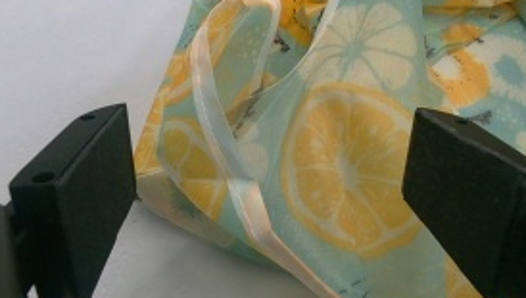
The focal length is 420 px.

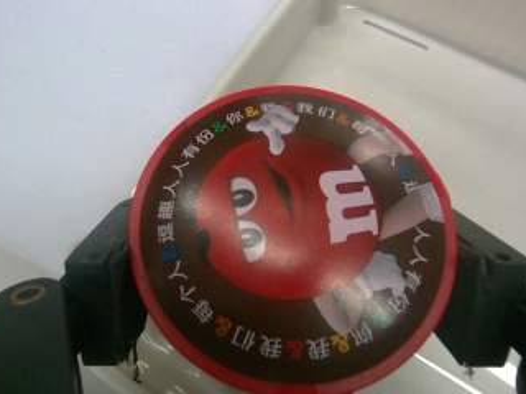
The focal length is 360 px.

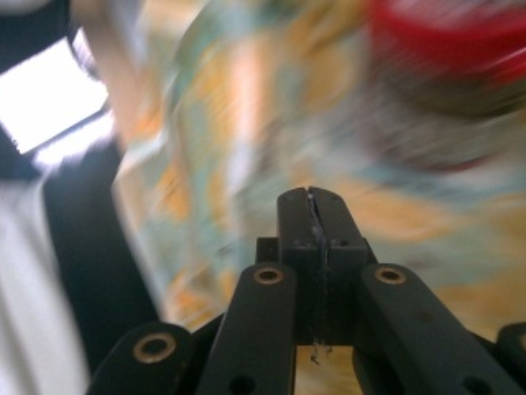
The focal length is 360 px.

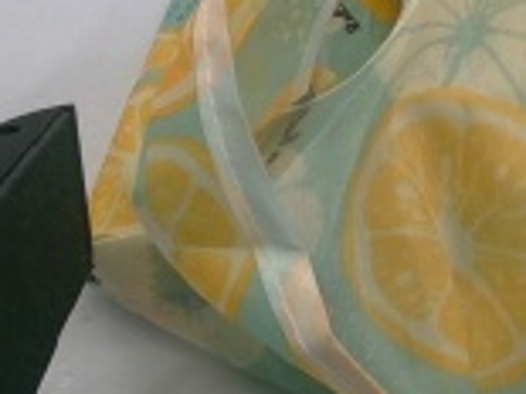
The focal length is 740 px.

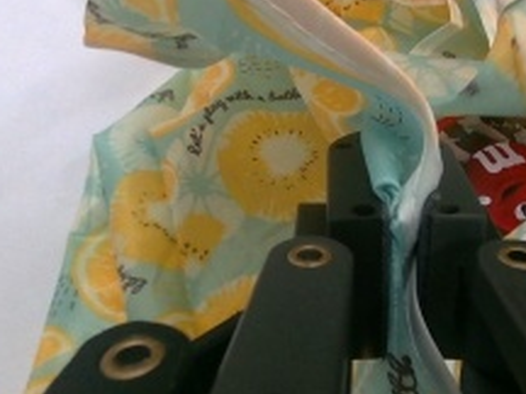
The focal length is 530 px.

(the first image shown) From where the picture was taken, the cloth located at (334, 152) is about 12.5 cm away.
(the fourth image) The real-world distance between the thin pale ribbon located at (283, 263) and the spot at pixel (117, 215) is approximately 4.6 cm.
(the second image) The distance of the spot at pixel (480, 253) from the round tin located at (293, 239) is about 3.6 cm.
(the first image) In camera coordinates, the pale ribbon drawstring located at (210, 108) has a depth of 10.8 cm.
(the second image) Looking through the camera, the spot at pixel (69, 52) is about 18.1 cm away.
